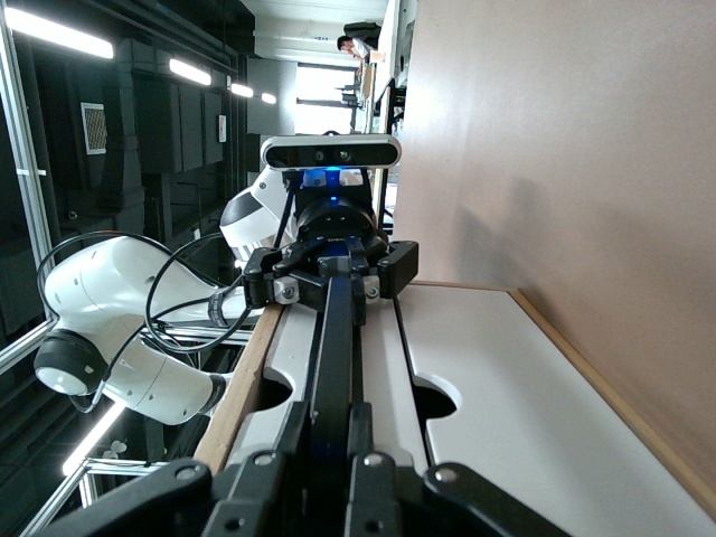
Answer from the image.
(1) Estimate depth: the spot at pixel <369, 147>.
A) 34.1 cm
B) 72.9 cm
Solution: A
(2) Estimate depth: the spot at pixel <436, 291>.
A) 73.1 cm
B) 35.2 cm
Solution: B
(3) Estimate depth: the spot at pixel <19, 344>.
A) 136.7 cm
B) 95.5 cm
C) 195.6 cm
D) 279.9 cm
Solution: A
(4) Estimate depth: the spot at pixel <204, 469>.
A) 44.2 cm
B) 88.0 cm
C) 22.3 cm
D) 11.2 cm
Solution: D
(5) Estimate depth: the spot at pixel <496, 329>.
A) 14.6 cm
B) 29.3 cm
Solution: B
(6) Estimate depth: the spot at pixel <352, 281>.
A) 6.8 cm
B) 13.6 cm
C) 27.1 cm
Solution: C
